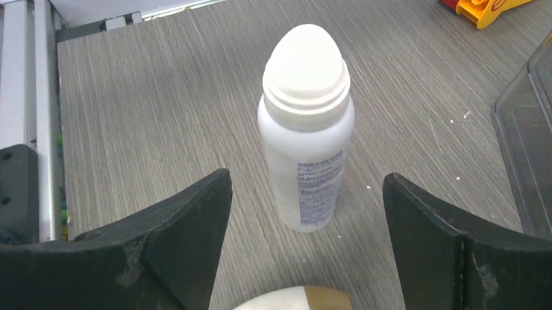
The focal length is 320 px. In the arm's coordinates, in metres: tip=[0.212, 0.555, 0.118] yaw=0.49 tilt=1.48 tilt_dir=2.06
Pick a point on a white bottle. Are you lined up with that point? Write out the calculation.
White bottle: at (306, 117)
Where the gripper would land if it went straight down: (305, 179)
Gap right in the image ~ -0.001 m
Gap up in the image ~ 0.005 m
Image right, in the arm's axes = (cos(yaw), sin(yaw)) = (cos(0.49), sin(0.49)) = (0.882, 0.471)
Image up, in the arm's axes = (-sin(yaw), cos(yaw)) = (-0.471, 0.882)
Move = gap right * image right + gap up * image up = -0.001 * (0.882, 0.471) + 0.005 * (-0.471, 0.882) = (-0.003, 0.004) m
New position = tip + move = (0.212, 0.555) + (-0.003, 0.004) = (0.209, 0.559) m
Length of the move = sqrt((-0.003)**2 + 0.004**2) = 0.005 m
Lined up (within 0.02 m)? 0.005 < 0.02, so yes
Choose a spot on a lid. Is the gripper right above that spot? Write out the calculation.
Lid: at (306, 74)
Where the gripper would land if it went straight down: (305, 179)
Gap right in the image ~ -0.001 m
Gap up in the image ~ 0.013 m
Image right, in the arm's axes = (cos(yaw), sin(yaw)) = (cos(0.49), sin(0.49)) = (0.882, 0.471)
Image up, in the arm's axes = (-sin(yaw), cos(yaw)) = (-0.471, 0.882)
Move = gap right * image right + gap up * image up = -0.001 * (0.882, 0.471) + 0.013 * (-0.471, 0.882) = (-0.007, 0.011) m
New position = tip + move = (0.212, 0.555) + (-0.007, 0.011) = (0.205, 0.566) m
Length of the move = sqrt((-0.007)**2 + 0.011**2) = 0.013 m
Lined up (within 0.02 m)? 0.013 < 0.02, so yes
